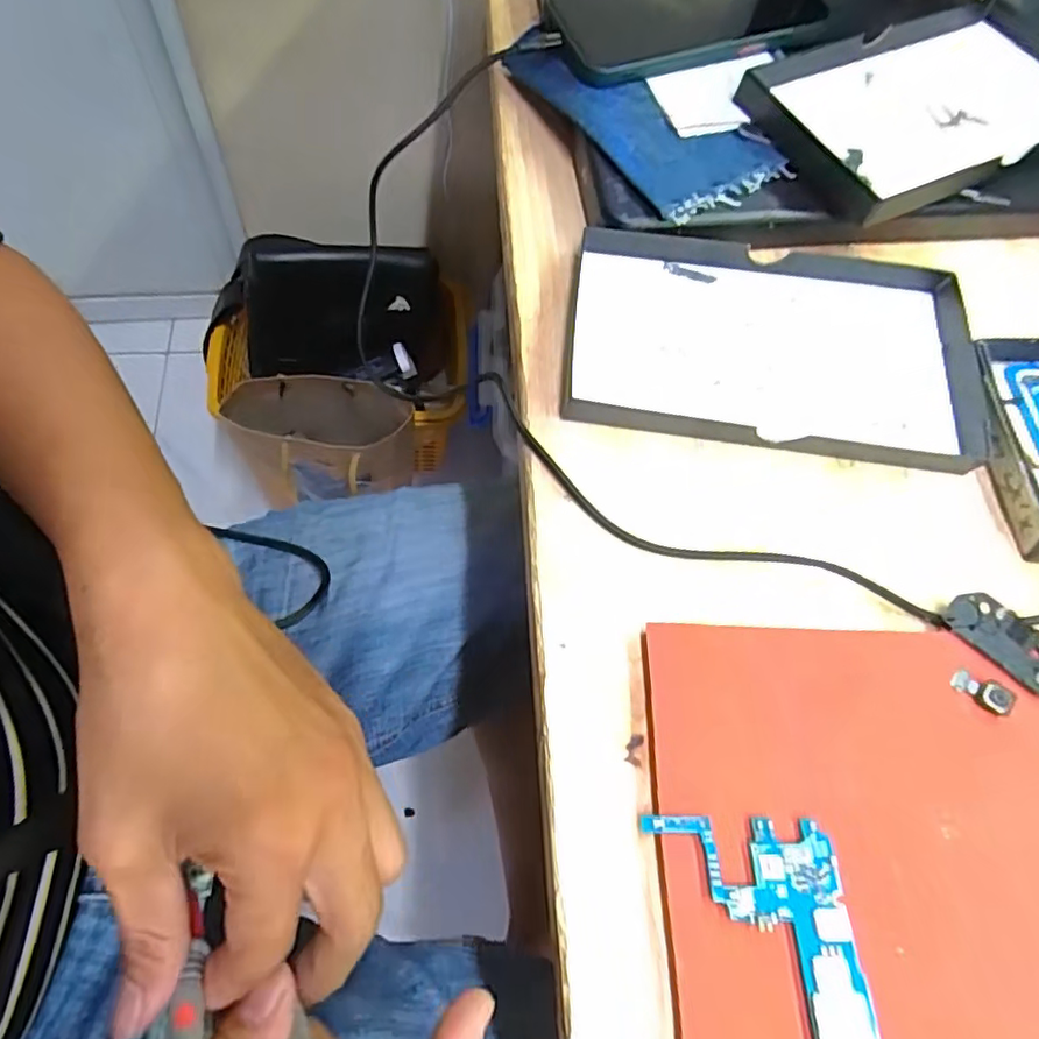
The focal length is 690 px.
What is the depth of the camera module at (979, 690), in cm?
24.7
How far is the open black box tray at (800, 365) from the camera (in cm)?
31.2
